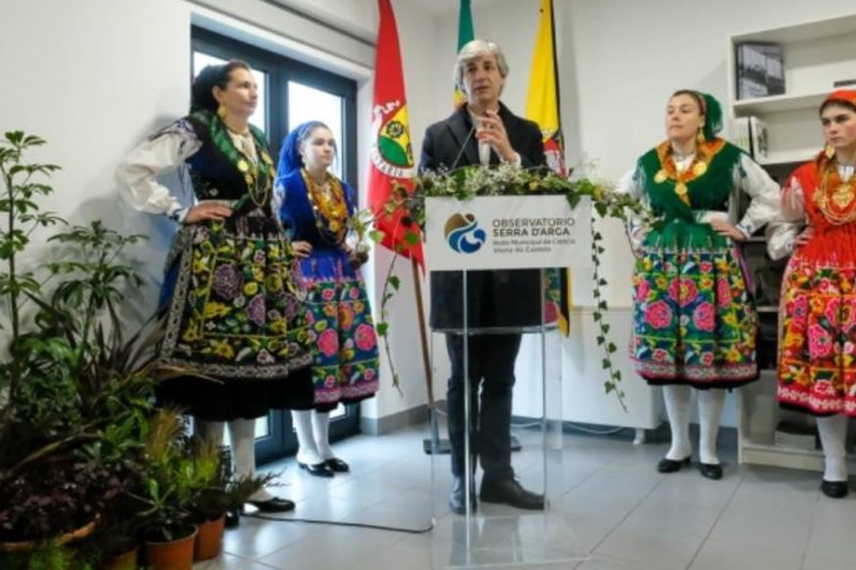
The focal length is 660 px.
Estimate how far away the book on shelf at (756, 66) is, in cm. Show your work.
Edge pixels: (757, 40), (757, 98)
True size: about 26.0 cm
Size in pixels = 98 - 40 = 58 px
Distance from the camera = focal length * true size / size in pixels = 660 * 26.0 / 58 = 295.9 cm
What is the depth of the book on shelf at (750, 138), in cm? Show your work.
Edge pixels: (755, 116), (756, 160)
True size: about 19.1 cm
Size in pixels = sqrt((756 - 755)^2 + (160 - 116)^2) = 44 px
Distance from the camera = focal length * true size / size in pixels = 660 * 19.1 / 44 = 286.5 cm
